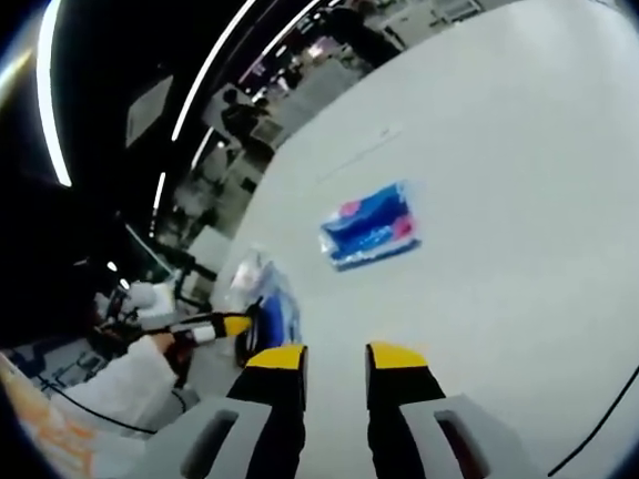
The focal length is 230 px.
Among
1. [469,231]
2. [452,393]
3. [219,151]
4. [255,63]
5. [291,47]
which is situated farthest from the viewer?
[219,151]

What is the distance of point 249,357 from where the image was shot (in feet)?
1.105

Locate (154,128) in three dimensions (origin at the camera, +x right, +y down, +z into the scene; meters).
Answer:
(-3.141, -2.087, 3.255)

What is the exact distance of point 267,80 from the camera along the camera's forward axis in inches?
118.41

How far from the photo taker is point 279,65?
111.51 inches

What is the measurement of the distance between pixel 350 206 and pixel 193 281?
2.012 metres

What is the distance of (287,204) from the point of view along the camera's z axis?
605mm

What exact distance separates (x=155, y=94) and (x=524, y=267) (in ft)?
12.160

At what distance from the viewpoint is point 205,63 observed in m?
2.833

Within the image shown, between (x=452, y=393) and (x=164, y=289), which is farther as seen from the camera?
(x=164, y=289)

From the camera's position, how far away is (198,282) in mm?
1924

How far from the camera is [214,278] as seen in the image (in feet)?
2.938

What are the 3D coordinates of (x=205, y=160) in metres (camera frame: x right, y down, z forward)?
(-2.291, -1.580, 4.129)

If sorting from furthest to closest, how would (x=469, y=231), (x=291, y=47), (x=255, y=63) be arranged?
(x=255, y=63) > (x=291, y=47) > (x=469, y=231)

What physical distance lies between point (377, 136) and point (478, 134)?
228 mm

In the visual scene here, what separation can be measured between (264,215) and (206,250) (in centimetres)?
157.3

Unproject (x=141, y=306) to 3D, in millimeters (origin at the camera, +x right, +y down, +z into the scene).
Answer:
(-261, 97, 260)

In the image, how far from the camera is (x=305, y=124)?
1.017 metres

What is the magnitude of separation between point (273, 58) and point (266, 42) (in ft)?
1.529

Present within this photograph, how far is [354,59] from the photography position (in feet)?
8.251

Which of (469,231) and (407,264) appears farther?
(407,264)

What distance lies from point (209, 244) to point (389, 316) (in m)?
2.123

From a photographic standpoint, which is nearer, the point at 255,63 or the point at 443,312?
the point at 443,312
